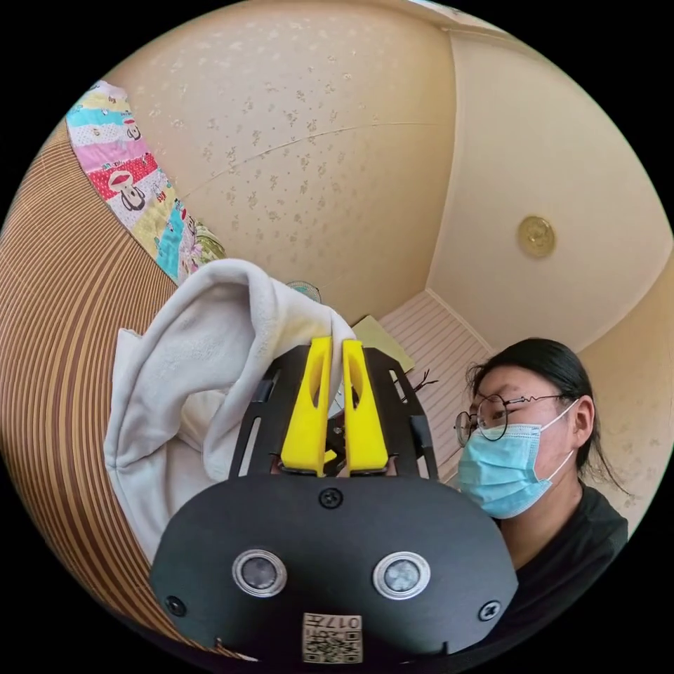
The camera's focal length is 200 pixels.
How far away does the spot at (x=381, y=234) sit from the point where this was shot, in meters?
2.104 meters

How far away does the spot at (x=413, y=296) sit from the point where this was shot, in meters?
3.911 meters

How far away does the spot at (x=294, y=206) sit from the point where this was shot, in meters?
1.346 meters

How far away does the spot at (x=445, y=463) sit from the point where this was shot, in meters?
2.670 meters

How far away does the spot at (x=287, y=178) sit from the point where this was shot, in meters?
1.130 meters

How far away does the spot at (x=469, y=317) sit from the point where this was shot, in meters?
3.391 meters

